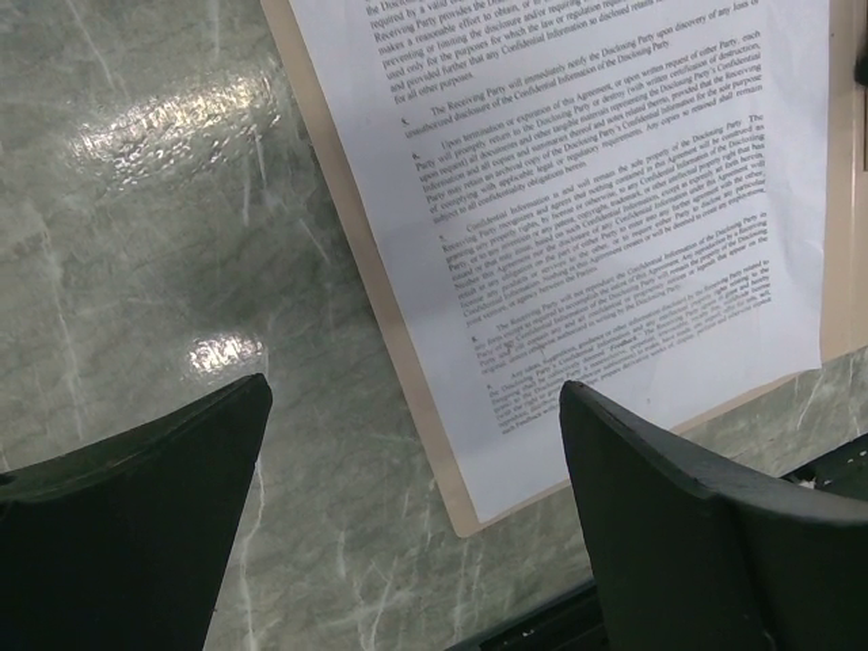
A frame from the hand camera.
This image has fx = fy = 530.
Query: Which way to the bare tan folder at (845, 311) from the tool tip, left or right?
Result: I'm going with right.
Query: how much further forward from fingertips to the bare tan folder at (845, 311)
Report lengths in cm.
Result: 12.1 centimetres forward.
